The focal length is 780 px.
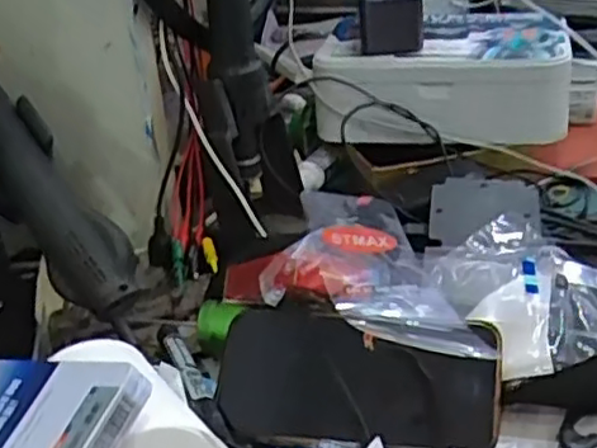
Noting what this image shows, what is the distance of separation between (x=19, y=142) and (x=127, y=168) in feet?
0.362

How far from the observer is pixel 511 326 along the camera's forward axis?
445 millimetres

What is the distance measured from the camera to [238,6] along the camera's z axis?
1.879 feet

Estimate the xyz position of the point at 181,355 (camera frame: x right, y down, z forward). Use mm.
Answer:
(-72, 82, 490)

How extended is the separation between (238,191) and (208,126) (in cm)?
5.3

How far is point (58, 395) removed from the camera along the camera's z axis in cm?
36.1

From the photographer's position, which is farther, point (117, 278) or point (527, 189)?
point (527, 189)

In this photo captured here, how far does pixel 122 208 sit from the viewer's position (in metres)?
0.629

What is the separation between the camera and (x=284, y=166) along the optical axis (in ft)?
2.110

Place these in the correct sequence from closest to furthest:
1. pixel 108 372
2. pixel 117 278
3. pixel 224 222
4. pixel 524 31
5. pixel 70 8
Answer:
pixel 108 372
pixel 117 278
pixel 70 8
pixel 224 222
pixel 524 31

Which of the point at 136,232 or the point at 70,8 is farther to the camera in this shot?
the point at 136,232

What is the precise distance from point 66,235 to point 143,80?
142mm

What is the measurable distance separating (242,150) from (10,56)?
183mm

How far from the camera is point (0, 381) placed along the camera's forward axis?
0.398 metres

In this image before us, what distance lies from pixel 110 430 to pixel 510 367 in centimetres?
22.5

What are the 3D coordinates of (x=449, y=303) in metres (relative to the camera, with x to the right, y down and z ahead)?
(0.091, 0.048, 0.470)

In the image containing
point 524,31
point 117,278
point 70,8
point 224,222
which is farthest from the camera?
point 524,31

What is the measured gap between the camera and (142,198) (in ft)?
2.029

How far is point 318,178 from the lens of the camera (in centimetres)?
73.9

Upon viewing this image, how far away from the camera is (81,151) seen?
61.6 centimetres

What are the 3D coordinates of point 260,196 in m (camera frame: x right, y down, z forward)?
(-0.033, -0.024, 0.684)

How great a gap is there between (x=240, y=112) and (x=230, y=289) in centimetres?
15.4

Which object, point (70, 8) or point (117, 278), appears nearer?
point (117, 278)
